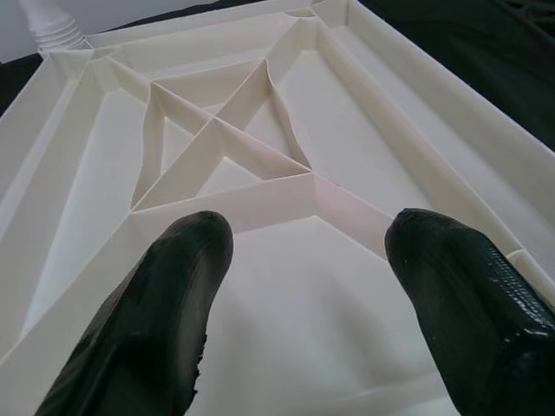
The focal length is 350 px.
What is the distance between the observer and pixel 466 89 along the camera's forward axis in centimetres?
20.9

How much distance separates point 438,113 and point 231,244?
7.34 inches

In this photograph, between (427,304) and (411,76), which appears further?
(411,76)

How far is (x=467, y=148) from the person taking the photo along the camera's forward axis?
205 millimetres

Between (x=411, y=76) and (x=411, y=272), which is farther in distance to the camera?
(x=411, y=76)

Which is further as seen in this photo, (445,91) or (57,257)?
(445,91)

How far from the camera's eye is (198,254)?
0.256ft

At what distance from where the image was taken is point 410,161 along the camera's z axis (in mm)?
200

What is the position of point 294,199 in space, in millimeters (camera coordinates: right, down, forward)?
(6, -5, 178)

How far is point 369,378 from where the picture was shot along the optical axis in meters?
0.127

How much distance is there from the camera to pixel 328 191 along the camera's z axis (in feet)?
0.565

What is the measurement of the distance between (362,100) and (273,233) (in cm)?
12.6

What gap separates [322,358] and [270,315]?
0.027 m

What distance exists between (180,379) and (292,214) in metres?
0.124

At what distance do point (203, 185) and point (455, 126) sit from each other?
0.157m

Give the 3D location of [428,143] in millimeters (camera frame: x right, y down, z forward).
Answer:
(79, -35, 189)

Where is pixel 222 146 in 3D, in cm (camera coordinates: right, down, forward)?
(-3.6, -3.8, 21.7)

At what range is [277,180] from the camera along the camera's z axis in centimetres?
17.1

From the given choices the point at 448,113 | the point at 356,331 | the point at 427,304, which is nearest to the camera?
the point at 427,304

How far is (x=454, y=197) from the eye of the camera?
17.0 centimetres

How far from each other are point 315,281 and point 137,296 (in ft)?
0.348

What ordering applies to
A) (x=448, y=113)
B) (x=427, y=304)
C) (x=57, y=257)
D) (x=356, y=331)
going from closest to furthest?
(x=427, y=304) < (x=356, y=331) < (x=57, y=257) < (x=448, y=113)

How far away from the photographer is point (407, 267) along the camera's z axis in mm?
89
